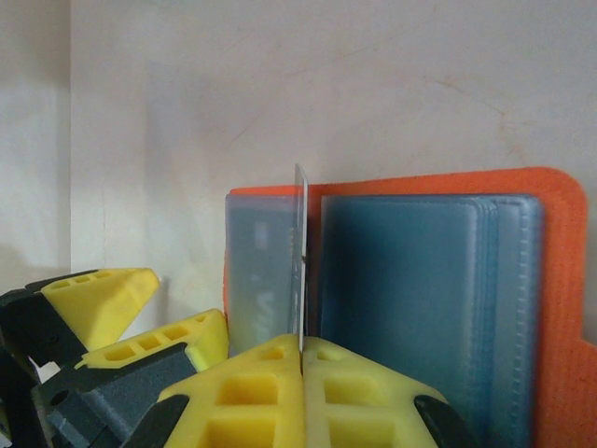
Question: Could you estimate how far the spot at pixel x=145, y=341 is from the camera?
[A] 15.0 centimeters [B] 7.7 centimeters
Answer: A

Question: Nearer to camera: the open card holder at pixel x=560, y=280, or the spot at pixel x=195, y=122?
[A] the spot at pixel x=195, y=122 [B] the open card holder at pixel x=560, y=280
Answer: B

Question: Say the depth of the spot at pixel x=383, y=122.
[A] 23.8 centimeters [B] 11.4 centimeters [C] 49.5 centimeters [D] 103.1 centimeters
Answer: B

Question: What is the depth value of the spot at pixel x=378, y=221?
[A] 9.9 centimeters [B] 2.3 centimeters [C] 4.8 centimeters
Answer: A

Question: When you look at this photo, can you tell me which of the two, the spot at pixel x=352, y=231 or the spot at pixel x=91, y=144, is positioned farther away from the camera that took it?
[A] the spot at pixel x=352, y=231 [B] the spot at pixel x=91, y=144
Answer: B

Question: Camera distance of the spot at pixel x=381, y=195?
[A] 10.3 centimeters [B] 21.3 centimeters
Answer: A

